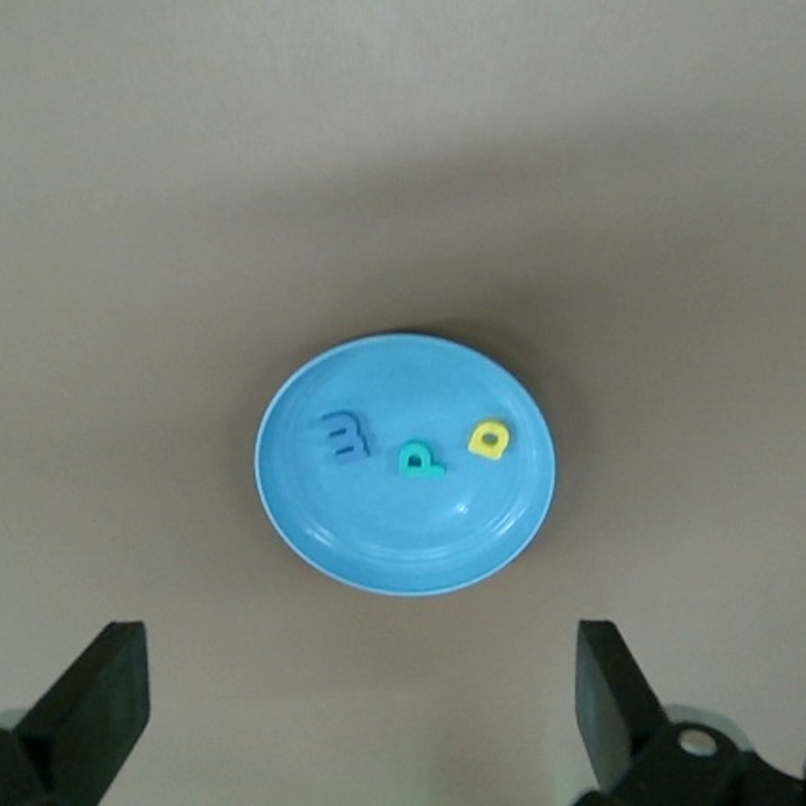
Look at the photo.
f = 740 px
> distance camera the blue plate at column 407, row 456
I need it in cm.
Maybe 49.2cm.
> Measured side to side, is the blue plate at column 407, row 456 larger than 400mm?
no
